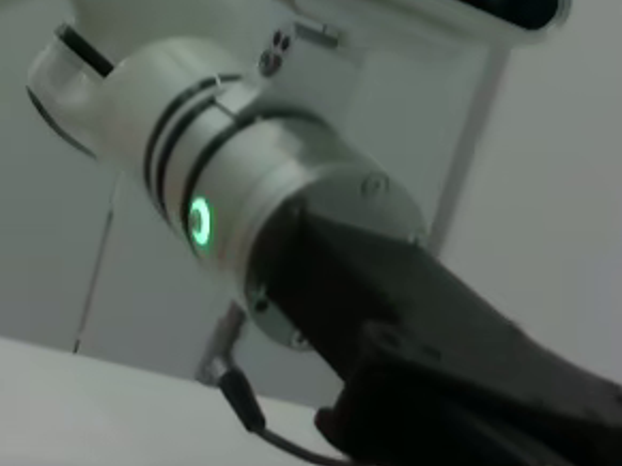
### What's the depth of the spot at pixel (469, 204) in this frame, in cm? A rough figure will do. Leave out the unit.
147

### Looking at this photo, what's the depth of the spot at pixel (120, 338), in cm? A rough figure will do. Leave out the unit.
165

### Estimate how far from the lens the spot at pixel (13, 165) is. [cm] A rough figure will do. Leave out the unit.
158

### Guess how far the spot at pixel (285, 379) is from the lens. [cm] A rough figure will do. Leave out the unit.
166

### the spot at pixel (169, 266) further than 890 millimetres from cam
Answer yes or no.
Yes

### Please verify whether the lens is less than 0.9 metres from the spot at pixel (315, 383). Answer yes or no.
No

